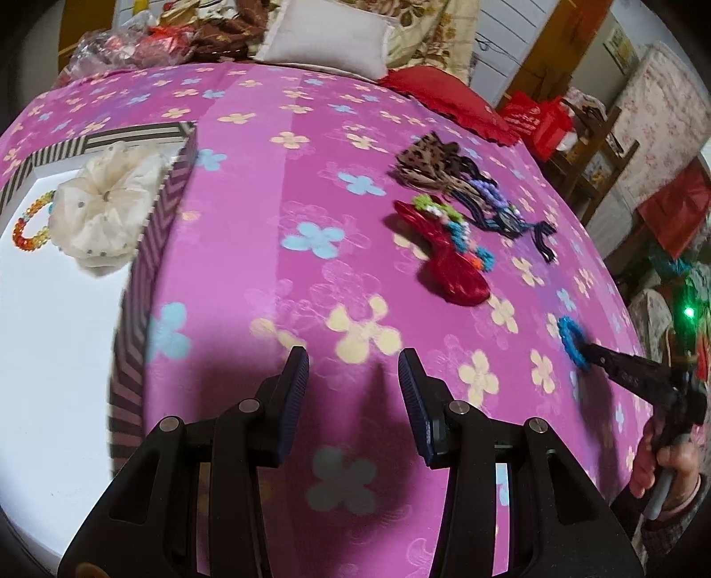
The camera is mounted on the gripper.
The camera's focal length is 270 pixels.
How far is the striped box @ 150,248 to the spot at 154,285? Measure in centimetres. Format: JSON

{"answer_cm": 2.4}

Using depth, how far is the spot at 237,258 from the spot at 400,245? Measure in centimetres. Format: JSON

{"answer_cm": 12.1}

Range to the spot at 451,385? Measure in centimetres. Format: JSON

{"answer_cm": 15.6}

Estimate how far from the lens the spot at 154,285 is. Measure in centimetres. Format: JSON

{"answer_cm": 13.0}

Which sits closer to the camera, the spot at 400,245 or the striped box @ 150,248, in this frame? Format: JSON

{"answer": "striped box @ 150,248"}

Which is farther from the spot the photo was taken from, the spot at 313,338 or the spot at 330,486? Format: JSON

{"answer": "spot at 313,338"}

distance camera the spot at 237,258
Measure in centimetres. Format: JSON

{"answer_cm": 15.9}

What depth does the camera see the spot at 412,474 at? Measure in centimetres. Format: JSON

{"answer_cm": 11.9}

